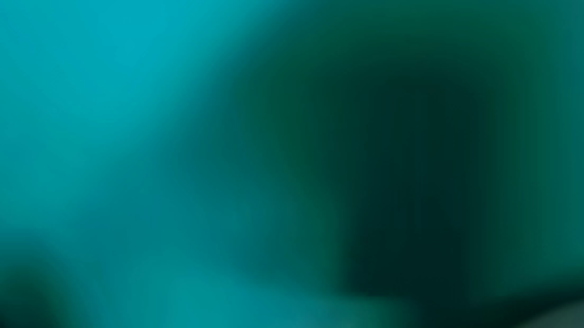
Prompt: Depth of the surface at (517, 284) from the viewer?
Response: Roughly 11.4 centimetres

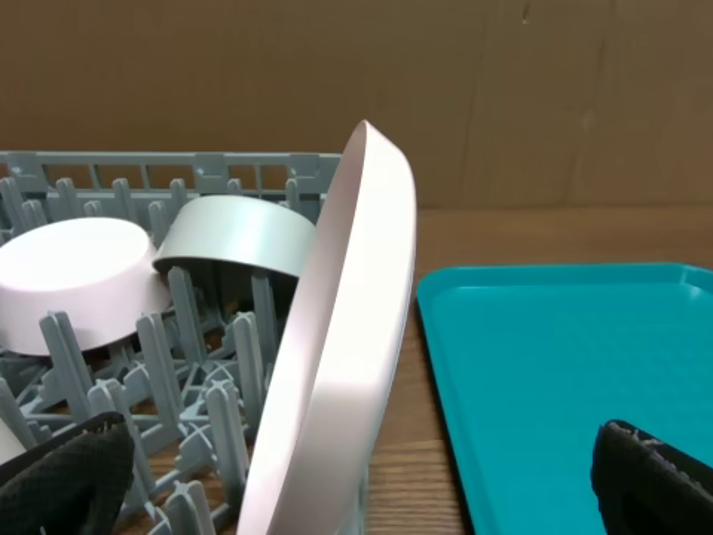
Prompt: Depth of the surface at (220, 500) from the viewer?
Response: Roughly 26.4 centimetres

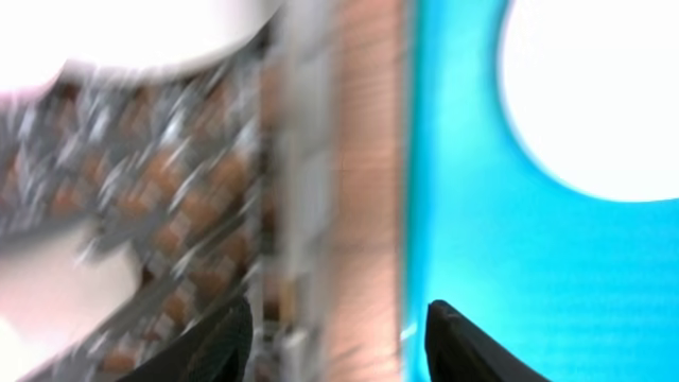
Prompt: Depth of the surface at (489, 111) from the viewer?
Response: Roughly 23.0 centimetres

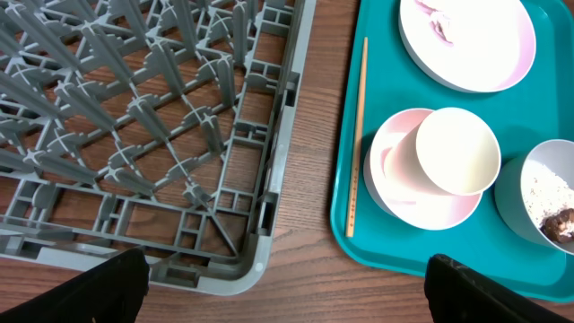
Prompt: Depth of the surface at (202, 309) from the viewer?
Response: Roughly 26.7 centimetres

